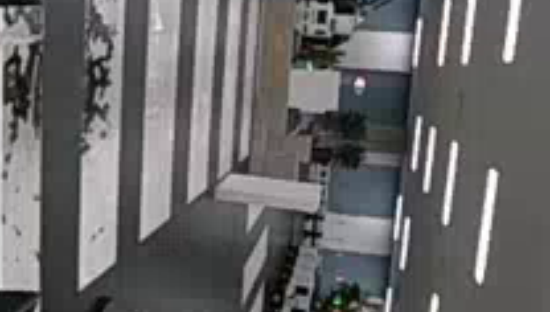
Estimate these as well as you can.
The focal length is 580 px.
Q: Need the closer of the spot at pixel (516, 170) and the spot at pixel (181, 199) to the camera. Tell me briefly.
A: Going with the spot at pixel (181, 199).
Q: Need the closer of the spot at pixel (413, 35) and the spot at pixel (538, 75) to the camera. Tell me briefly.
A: Going with the spot at pixel (538, 75).
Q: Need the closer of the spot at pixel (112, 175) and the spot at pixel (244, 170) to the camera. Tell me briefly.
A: Going with the spot at pixel (112, 175).
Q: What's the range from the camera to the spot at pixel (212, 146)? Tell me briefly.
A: 4.75 m, roughly.
